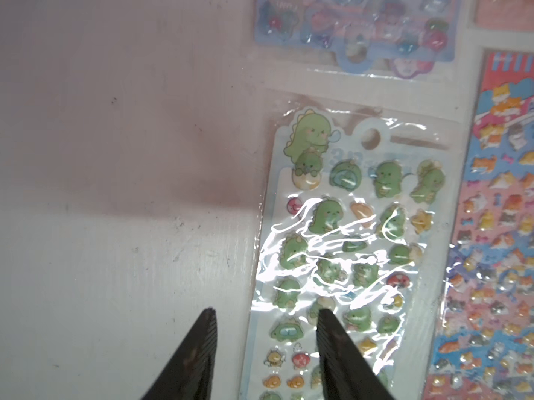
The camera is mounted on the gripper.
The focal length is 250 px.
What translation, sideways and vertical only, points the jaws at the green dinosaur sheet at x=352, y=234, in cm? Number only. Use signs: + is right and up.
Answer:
(4.9, 0.1)
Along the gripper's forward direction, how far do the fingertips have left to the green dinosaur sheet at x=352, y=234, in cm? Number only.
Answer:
5.0
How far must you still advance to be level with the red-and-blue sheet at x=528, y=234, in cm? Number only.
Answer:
5.7
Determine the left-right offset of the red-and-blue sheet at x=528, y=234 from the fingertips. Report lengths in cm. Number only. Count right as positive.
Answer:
15.6
